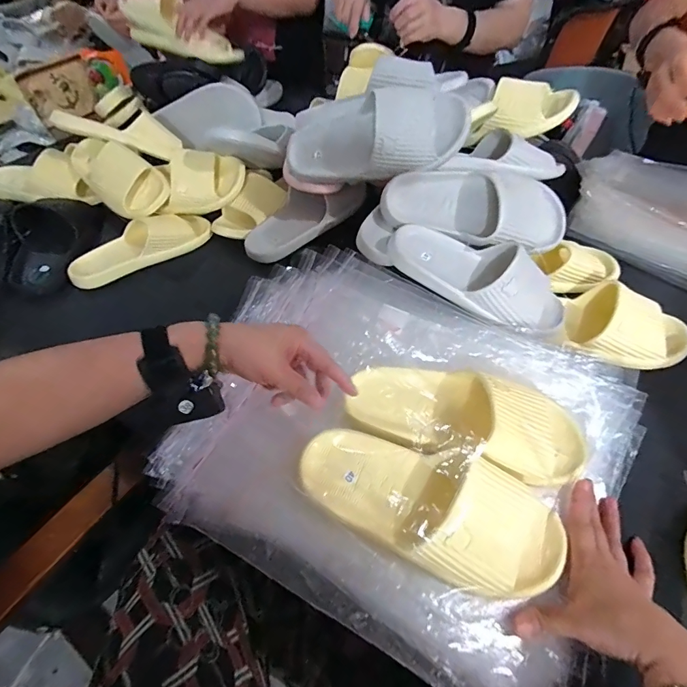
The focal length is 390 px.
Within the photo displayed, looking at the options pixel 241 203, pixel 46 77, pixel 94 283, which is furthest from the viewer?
pixel 46 77

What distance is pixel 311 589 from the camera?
13.44 inches

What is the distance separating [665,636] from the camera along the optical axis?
290mm

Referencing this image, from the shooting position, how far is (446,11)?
0.756 meters

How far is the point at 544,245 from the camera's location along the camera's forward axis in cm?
57.6

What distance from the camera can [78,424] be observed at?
1.100ft

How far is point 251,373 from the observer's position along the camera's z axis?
1.226ft

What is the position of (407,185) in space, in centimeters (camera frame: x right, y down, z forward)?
(9.4, -23.2, 57.5)

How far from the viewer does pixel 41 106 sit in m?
0.917

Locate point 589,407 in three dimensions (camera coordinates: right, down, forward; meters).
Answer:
(0.278, 0.072, 0.443)

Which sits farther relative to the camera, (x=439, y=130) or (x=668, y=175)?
(x=668, y=175)

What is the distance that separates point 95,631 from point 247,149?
90.5 cm

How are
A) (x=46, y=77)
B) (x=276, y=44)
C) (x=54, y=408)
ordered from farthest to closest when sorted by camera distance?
1. (x=276, y=44)
2. (x=46, y=77)
3. (x=54, y=408)

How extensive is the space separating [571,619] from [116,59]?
1.499m

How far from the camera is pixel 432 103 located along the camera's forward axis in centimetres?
55.5

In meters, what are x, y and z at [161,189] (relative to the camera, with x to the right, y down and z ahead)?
(-0.319, -0.270, 0.688)

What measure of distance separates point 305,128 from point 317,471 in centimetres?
50.8

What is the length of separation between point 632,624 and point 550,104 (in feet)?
2.360

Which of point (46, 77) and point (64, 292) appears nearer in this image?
point (64, 292)

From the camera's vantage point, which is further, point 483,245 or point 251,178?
point 251,178

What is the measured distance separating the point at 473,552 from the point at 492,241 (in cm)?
39.7

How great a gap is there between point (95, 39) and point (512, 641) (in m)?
2.227

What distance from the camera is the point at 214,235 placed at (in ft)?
2.306
